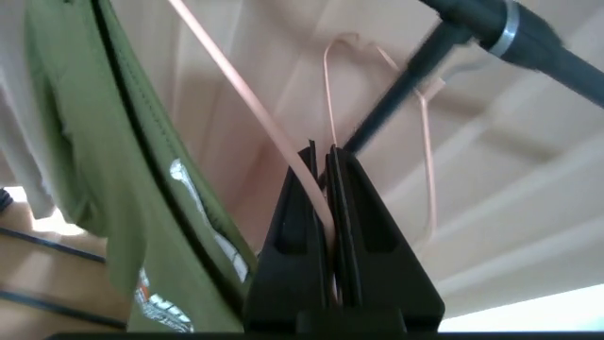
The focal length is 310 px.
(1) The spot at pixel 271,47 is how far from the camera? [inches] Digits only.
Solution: 18
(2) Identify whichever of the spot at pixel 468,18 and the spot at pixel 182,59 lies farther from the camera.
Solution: spot at pixel 182,59
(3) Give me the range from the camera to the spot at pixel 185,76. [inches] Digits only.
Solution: 20
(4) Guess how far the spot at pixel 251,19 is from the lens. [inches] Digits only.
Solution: 16
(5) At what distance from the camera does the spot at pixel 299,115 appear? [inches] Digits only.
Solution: 21
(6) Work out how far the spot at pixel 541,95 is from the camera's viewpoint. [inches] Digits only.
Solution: 18
